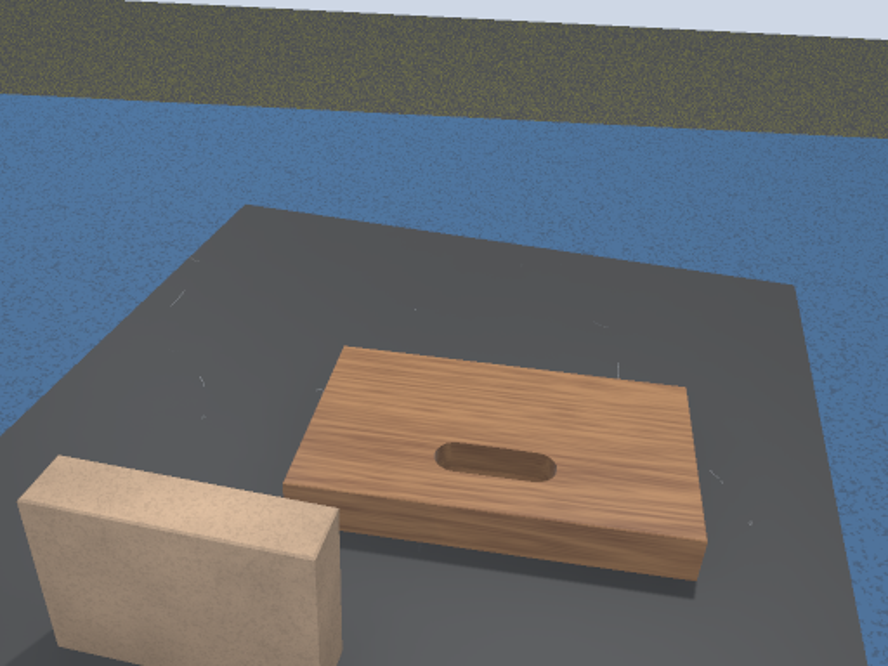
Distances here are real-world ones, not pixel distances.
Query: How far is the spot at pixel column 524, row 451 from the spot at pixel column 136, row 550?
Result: approximately 181mm
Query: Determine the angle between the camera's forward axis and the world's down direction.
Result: approximately 57 deg
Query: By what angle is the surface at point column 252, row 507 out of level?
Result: approximately 0 deg
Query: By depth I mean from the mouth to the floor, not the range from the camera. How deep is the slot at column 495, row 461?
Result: approximately 15mm
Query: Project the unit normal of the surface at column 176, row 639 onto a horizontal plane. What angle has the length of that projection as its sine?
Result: approximately 90 deg
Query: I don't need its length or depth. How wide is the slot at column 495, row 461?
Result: approximately 20mm
